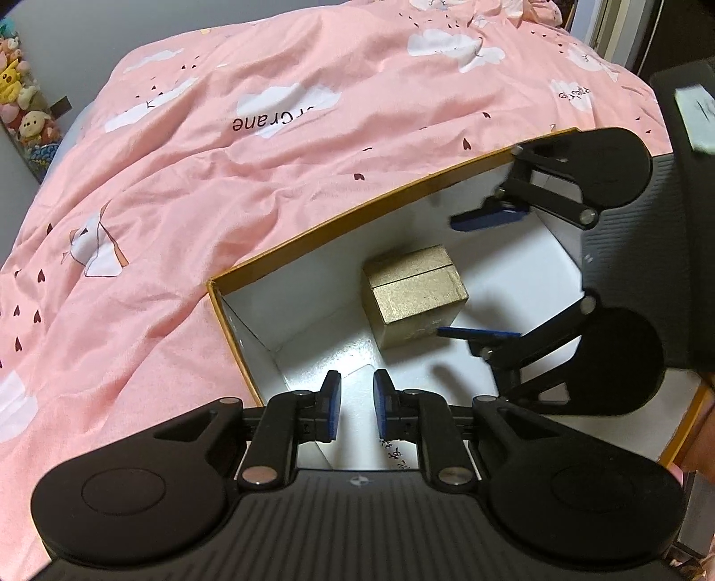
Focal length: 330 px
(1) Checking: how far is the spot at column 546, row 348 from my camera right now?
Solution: The distance between the lens and the spot at column 546, row 348 is 13.0 centimetres.
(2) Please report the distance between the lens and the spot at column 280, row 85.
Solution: The distance between the lens and the spot at column 280, row 85 is 37.7 centimetres.
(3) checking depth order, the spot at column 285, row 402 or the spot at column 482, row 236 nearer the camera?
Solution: Looking at the spot at column 285, row 402 and the spot at column 482, row 236, the camera sits closer to the spot at column 285, row 402.
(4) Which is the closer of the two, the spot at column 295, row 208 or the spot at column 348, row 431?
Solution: Of the spot at column 295, row 208 and the spot at column 348, row 431, the lower depth value goes to the spot at column 348, row 431.
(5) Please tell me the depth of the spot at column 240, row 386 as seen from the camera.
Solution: The spot at column 240, row 386 has a depth from the camera of 19.5 centimetres.
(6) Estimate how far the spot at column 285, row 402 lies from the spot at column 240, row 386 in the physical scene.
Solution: The spot at column 285, row 402 lies at a distance from the spot at column 240, row 386 of about 10.8 centimetres.
